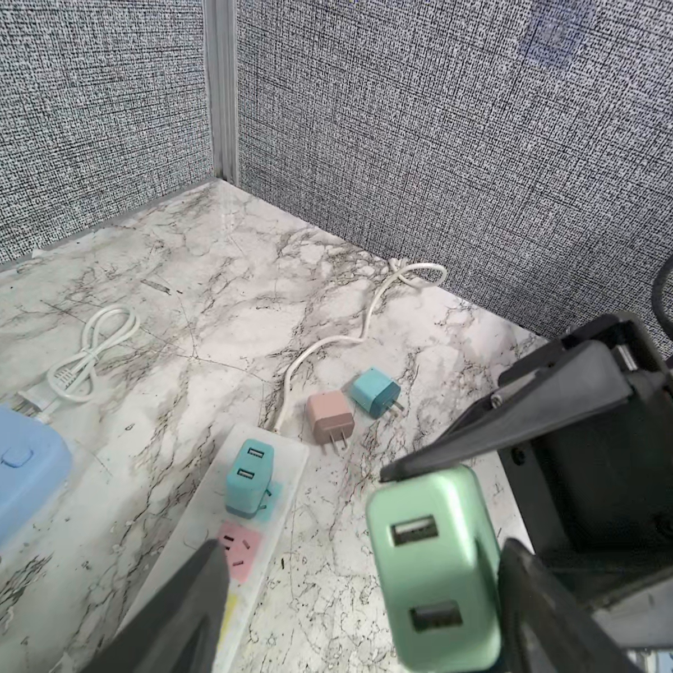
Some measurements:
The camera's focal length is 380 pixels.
Q1. Tell me the width of the pink plug at <328, 415> in the real world. Roughly is fine.
A1. Roughly 4 cm.

Q2. Figure out whether the white power strip at <239, 544> or the pink plug at <328, 415> is nearer the camera.
A2. The white power strip is nearer.

Q3. Any idea how wide the teal plug at <376, 392> is? Roughly is fine.
A3. Something like 5 cm.

Q4. depth of the teal plug at <376, 392>
Roughly is fine.
A4. Roughly 42 cm.

